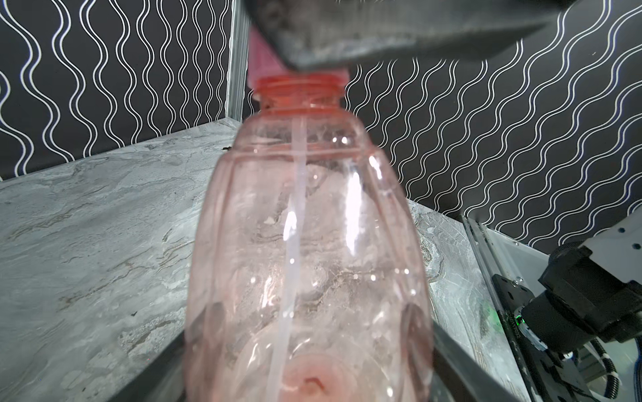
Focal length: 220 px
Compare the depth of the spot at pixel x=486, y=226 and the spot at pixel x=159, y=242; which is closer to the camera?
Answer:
spot at pixel x=159, y=242
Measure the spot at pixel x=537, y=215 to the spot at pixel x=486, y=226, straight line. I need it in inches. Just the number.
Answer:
4.1
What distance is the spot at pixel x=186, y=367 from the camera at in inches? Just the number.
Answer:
2.7
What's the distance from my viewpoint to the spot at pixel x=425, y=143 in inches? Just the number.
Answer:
22.3
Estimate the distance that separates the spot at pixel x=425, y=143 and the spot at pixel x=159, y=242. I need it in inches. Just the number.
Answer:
22.7
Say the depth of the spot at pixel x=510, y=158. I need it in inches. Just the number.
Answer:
20.3
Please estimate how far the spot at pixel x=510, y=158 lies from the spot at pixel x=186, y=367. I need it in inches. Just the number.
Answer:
26.3
